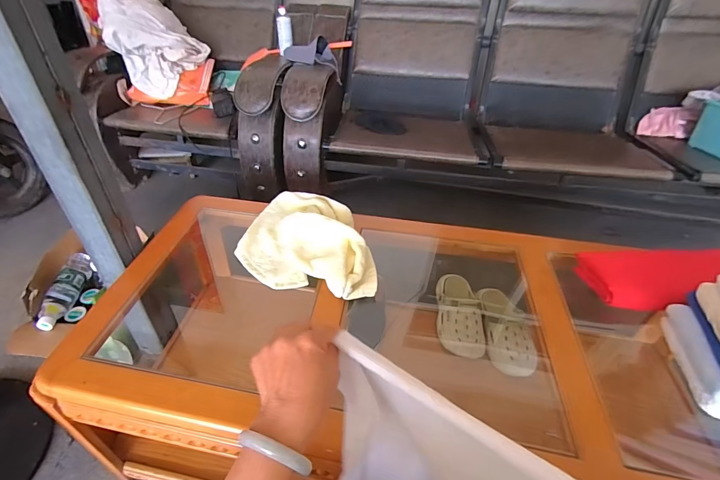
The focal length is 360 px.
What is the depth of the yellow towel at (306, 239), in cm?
78.1
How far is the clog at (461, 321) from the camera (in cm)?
99.3
